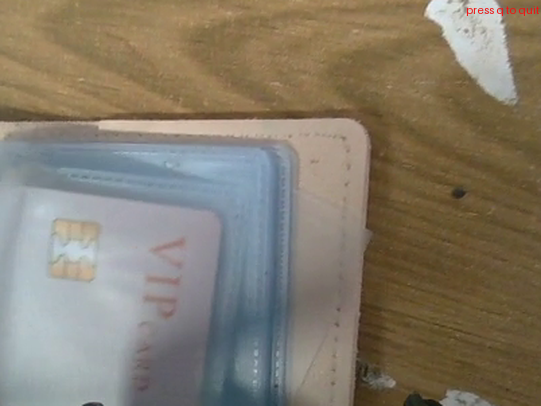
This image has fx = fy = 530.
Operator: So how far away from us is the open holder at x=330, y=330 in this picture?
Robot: roughly 0.101 m
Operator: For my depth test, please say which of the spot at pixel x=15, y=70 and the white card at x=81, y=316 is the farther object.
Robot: the spot at pixel x=15, y=70
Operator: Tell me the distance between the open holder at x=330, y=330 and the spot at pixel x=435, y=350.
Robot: roughly 0.021 m
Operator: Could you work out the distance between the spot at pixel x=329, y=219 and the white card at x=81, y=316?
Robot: roughly 0.052 m
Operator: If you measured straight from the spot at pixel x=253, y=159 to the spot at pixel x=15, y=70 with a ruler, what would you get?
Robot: roughly 0.065 m
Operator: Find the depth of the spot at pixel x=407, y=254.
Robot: roughly 0.101 m
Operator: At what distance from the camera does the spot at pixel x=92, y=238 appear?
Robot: roughly 0.104 m
